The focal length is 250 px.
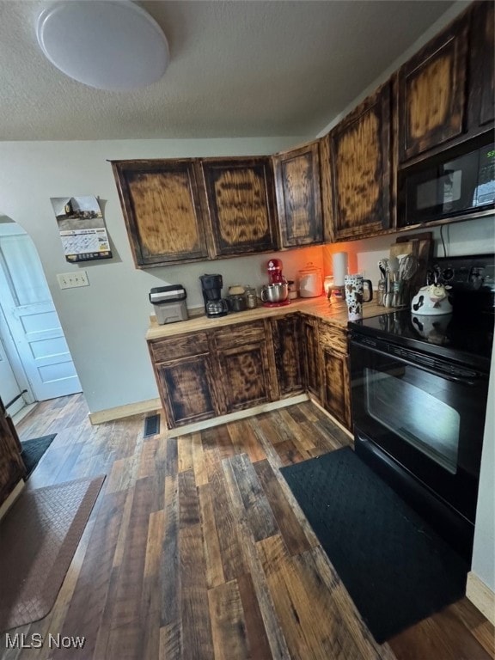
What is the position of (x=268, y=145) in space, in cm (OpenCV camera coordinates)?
(20, -179, 244)

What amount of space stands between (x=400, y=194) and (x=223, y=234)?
1321mm

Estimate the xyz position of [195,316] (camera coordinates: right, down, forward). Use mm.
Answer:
(-496, -127, 2395)

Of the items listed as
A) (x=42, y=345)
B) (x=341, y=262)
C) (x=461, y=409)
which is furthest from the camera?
(x=42, y=345)

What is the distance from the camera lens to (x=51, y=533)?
1.44m

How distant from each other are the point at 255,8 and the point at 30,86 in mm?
1284

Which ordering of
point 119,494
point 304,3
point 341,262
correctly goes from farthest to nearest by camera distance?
point 341,262 → point 119,494 → point 304,3

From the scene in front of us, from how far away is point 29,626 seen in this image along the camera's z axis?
1.06m

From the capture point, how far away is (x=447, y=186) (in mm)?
1211

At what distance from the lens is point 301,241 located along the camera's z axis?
85.6 inches

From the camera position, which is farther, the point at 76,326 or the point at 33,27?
the point at 76,326

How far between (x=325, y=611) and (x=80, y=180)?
314cm

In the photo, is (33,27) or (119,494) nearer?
(33,27)

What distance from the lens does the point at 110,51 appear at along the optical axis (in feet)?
3.72

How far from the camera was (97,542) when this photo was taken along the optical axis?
4.46 feet

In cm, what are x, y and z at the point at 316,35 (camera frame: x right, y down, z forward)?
(35, -151, 129)

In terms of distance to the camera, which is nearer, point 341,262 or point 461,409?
point 461,409

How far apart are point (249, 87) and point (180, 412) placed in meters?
2.37

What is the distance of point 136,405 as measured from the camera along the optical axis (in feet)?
8.56

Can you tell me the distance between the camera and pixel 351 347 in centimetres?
153

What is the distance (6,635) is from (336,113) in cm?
368

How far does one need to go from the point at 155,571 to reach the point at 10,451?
1.38 meters

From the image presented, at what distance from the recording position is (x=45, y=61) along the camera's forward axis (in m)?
1.25
